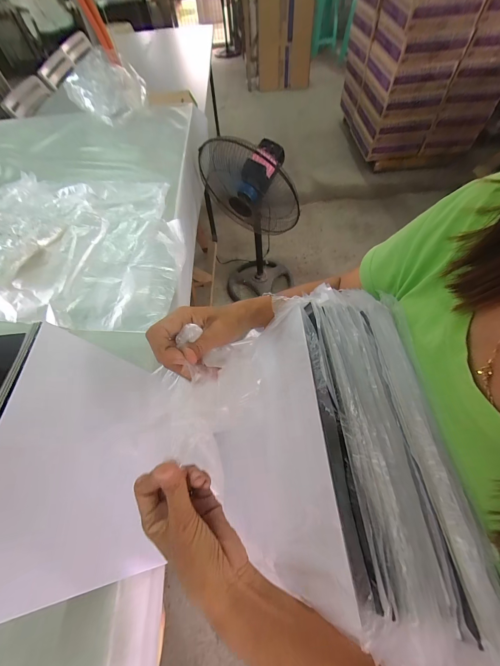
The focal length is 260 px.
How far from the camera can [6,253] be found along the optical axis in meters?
0.507

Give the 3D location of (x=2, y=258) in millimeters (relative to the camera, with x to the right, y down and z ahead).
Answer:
(-480, -145, 502)

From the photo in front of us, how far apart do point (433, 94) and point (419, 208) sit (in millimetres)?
550

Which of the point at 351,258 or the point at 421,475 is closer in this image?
the point at 421,475

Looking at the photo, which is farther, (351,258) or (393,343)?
(351,258)

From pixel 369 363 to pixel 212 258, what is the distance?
4.457ft

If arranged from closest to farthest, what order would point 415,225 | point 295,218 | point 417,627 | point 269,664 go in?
point 417,627, point 269,664, point 415,225, point 295,218

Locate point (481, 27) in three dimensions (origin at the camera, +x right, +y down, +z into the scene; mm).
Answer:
(1048, -1380, 1170)

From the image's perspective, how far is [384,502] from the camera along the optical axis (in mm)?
193

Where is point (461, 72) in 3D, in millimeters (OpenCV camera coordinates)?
(1054, -1298, 1290)

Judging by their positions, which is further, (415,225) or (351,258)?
(351,258)

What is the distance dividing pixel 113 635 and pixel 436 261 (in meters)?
0.507

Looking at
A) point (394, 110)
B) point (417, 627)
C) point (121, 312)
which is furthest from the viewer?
point (394, 110)

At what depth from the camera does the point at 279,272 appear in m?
1.522

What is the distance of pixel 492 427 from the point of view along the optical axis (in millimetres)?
162

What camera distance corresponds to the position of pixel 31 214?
2.010 ft

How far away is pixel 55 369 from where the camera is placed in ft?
0.970

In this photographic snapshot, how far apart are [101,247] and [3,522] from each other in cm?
52.0

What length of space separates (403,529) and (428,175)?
2.166 m

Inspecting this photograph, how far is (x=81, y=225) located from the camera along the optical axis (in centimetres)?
59.1

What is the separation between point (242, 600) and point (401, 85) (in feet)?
6.681

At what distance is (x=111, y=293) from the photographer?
20.46 inches

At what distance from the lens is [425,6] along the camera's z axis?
114.4cm
